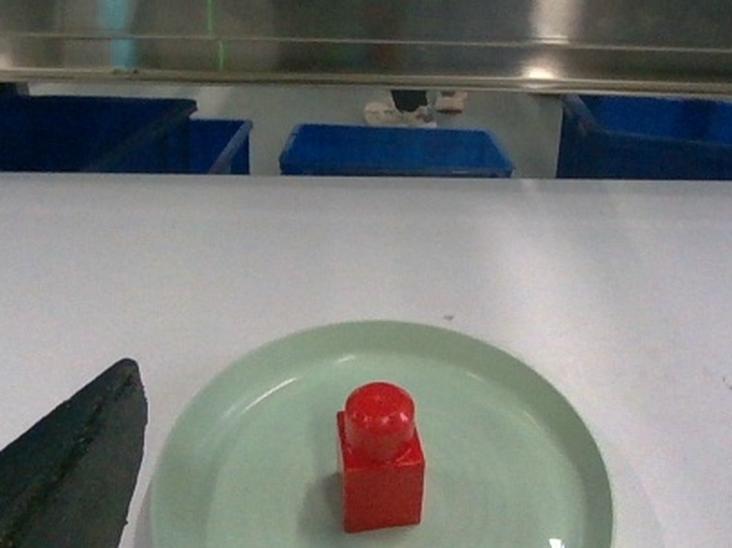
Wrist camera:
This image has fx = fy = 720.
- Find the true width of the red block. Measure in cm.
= 3.1
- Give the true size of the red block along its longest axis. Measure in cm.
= 5.9
